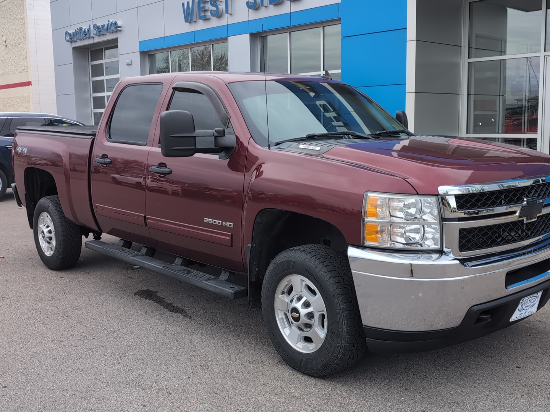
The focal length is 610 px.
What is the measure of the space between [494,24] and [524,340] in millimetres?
8952

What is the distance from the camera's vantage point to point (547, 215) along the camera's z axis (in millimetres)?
3786

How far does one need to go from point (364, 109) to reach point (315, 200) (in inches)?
67.7

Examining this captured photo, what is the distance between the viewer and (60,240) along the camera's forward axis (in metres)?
6.40

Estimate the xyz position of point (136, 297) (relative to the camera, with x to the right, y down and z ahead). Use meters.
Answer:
(-1.26, 0.84, 5.62)

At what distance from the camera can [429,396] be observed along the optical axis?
3.50m

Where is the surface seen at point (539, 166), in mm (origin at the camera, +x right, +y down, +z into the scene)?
(1673, -253, 3758)

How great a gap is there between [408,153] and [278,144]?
0.95 meters

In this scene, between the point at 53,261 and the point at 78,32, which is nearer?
the point at 53,261

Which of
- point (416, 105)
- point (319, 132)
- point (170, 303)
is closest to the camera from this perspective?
point (319, 132)

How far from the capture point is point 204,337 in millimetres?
4545

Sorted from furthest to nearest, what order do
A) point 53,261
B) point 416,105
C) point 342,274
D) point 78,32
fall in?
1. point 78,32
2. point 416,105
3. point 53,261
4. point 342,274

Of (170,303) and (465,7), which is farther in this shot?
(465,7)

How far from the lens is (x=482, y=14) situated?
11.7 m

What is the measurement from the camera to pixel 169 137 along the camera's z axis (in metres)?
4.07

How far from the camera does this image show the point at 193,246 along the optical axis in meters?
4.68

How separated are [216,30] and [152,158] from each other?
12.2m

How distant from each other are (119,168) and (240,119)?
1.47 meters

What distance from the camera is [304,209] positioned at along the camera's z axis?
3675 mm

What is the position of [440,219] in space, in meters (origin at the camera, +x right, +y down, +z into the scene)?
(0.88, 0.07, 3.19)

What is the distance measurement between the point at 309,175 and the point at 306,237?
2.33 feet

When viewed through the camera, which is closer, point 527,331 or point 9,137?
point 527,331

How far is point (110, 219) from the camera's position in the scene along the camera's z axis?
5585mm
